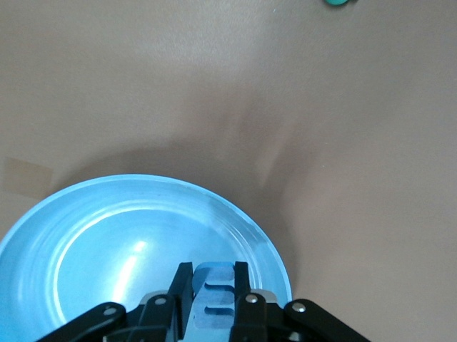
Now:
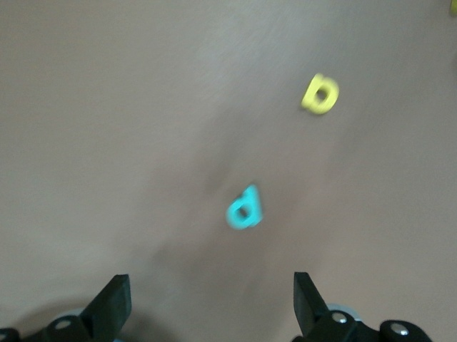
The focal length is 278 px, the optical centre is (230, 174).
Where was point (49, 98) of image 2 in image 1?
out of view
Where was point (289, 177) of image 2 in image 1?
out of view
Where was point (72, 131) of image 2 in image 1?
out of view
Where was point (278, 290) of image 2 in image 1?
[391, 97]
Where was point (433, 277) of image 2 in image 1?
out of view
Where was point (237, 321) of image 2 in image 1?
[341, 149]
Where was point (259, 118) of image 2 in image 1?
out of view
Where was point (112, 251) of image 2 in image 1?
[168, 67]
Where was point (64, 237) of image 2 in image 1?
[101, 54]
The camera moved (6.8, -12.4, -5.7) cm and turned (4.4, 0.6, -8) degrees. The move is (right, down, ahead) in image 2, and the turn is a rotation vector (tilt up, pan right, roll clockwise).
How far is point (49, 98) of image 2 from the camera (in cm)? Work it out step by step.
Same point in image 1: out of view, so can't triangulate
Estimated depth ≈ 21.5 cm
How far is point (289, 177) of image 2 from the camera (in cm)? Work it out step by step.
Same point in image 1: out of view, so can't triangulate
Estimated depth ≈ 23.1 cm
